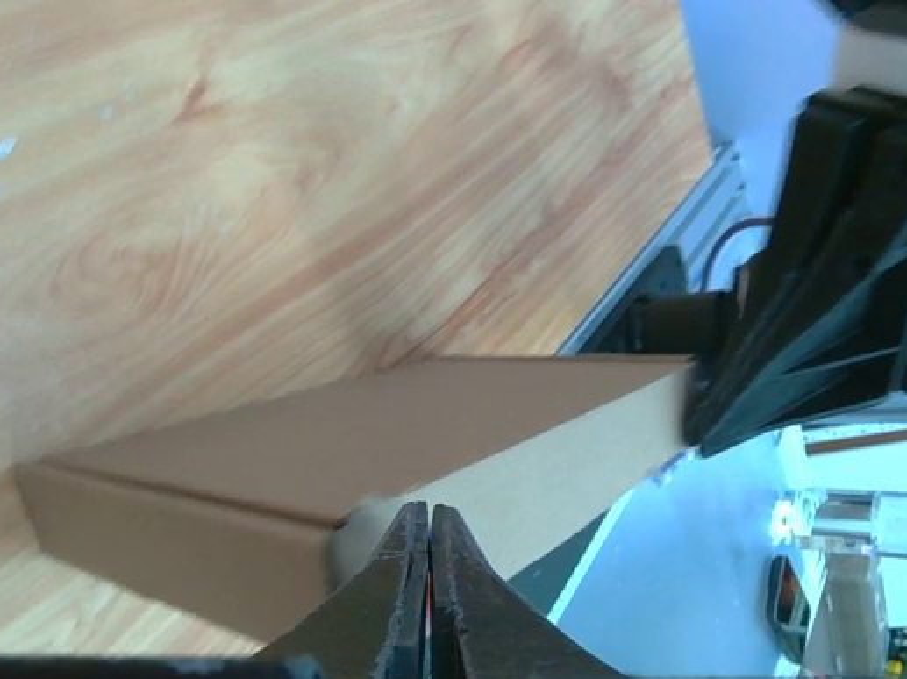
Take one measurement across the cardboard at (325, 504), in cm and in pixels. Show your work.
Physical size ~ 20.1 cm
Endpoints: (84, 567), (682, 413)
Size in pixels = sqrt((682 - 84)**2 + (567 - 413)**2) = 618 px
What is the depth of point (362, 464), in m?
0.19
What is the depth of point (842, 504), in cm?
79.8
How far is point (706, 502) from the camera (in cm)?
65.3
